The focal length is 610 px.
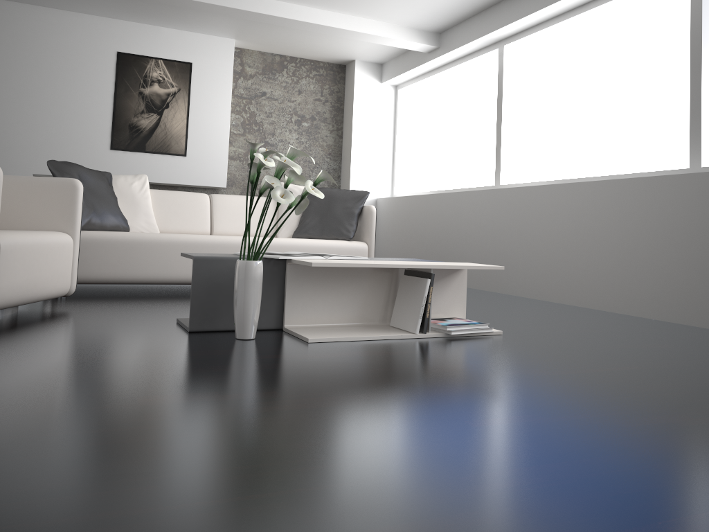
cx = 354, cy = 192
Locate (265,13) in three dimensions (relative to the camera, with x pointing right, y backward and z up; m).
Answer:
(-0.79, -5.44, 1.60)

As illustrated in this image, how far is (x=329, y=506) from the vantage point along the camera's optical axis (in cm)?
98

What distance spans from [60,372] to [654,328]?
2889 mm

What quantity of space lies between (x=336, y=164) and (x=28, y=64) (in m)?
3.41

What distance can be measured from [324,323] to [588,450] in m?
1.58

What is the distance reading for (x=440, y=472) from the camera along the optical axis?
1.14 m

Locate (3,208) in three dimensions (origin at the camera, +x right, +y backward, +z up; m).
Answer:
(-1.80, -3.13, -0.08)

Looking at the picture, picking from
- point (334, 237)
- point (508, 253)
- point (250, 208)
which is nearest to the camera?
point (250, 208)

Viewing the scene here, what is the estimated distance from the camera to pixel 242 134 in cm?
695

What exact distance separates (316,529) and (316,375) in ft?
3.16

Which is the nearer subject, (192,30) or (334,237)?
(334,237)

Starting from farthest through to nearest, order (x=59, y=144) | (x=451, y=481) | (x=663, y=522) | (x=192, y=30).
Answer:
(x=192, y=30), (x=59, y=144), (x=451, y=481), (x=663, y=522)

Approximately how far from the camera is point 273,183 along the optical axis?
2344 mm

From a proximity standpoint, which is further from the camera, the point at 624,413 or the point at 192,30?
the point at 192,30

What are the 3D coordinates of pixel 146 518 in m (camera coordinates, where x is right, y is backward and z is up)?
(-0.31, -0.91, -0.48)

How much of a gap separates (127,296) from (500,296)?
275 centimetres

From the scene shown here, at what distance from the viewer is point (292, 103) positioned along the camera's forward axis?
7207 millimetres

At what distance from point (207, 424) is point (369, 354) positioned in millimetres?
955

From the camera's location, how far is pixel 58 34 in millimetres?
5964

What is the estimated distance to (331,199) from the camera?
15.9 ft

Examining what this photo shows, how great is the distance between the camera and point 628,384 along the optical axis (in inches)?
75.6

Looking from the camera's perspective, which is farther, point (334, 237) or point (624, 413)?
point (334, 237)

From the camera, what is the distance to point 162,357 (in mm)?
2015
